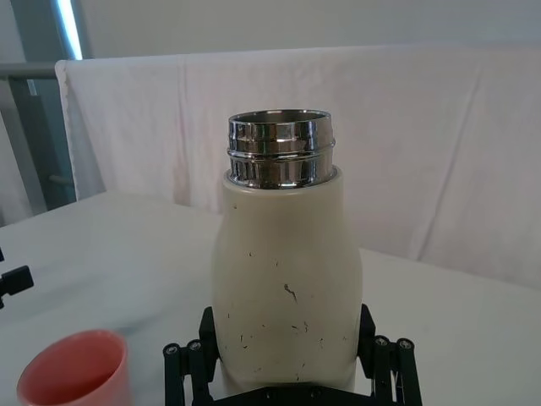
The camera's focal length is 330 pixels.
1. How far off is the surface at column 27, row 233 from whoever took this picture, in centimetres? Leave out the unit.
61.5
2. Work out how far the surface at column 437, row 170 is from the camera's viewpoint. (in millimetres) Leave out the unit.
497
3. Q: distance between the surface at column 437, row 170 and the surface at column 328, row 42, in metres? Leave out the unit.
0.421
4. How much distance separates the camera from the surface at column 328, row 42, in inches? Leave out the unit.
29.4
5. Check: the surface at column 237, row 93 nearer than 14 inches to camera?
no
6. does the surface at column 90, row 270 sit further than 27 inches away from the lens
no
